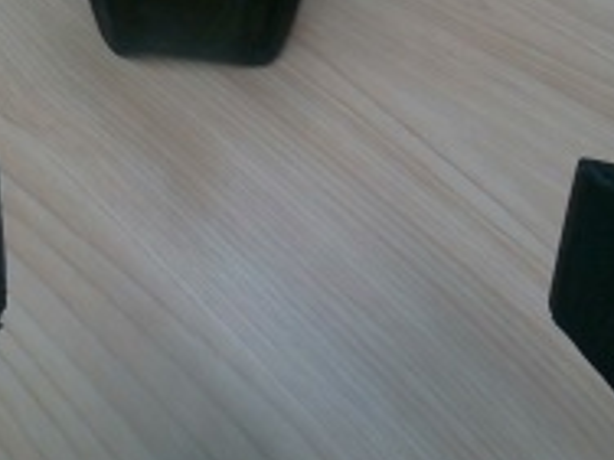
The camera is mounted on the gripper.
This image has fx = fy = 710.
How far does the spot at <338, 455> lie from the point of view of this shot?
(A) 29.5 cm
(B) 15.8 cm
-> B
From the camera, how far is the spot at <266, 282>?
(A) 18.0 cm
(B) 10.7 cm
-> A
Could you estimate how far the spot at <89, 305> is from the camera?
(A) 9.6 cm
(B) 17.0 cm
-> B
